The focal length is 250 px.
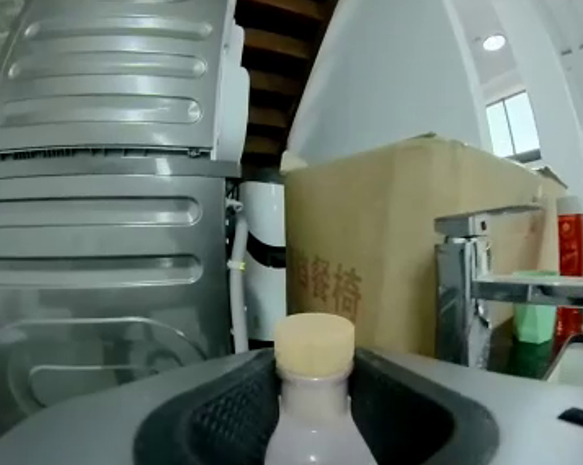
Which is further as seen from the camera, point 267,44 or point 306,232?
point 267,44

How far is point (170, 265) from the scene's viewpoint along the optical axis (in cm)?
37.4

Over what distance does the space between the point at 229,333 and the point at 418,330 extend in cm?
30.2

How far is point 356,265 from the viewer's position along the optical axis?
377mm

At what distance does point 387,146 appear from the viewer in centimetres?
32.1

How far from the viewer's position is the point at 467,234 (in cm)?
18.8

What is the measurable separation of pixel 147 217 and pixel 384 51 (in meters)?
1.322

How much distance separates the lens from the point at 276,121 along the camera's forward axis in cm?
182.3

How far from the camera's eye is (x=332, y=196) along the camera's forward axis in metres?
0.437

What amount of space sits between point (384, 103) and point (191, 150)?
3.445ft

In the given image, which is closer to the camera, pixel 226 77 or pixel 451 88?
pixel 226 77

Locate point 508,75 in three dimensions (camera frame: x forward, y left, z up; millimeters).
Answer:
(2882, -3661, 2709)

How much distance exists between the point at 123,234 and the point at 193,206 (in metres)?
0.120

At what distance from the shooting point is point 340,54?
4.597 feet

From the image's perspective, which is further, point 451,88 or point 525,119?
point 525,119

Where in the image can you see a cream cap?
[315, 345]

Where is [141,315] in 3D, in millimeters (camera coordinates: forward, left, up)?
(351, 241, -132)

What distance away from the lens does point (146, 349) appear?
350 mm
